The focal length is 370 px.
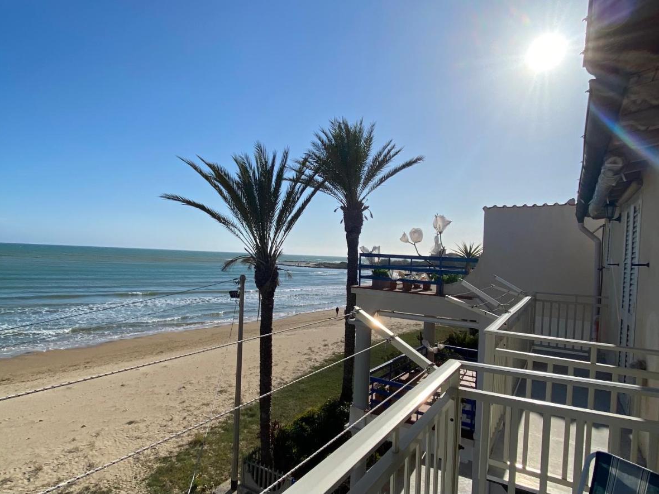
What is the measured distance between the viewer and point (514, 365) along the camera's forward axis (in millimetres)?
3771

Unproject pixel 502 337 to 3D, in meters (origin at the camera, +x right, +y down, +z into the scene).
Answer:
(1.44, 0.76, 3.12)

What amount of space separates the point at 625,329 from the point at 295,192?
253 inches

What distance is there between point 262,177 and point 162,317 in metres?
18.9

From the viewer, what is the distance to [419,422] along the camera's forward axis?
126 cm

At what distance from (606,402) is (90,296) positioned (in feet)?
105

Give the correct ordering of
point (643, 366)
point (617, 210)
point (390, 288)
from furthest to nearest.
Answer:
point (390, 288), point (617, 210), point (643, 366)

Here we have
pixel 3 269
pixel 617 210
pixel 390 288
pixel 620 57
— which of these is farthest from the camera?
pixel 3 269

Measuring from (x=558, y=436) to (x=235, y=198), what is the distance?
22.3 feet

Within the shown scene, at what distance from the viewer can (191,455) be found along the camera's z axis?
25.6 feet

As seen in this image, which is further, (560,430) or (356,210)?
(356,210)

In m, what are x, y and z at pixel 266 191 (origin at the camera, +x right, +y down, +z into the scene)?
(-1.39, -1.22, 8.13)

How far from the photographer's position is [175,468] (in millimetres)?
7265

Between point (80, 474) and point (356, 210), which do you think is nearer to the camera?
point (80, 474)

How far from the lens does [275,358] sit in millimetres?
15879

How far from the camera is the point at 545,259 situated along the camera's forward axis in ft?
27.6

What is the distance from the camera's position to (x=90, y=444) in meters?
8.22

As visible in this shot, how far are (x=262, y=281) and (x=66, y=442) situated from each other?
5801mm

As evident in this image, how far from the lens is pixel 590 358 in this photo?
2850mm

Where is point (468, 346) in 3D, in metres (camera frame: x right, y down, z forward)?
(4.40, 3.16, 11.82)

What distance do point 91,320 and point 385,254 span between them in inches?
807

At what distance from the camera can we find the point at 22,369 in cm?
1342

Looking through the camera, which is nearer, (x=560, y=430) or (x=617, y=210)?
(x=560, y=430)
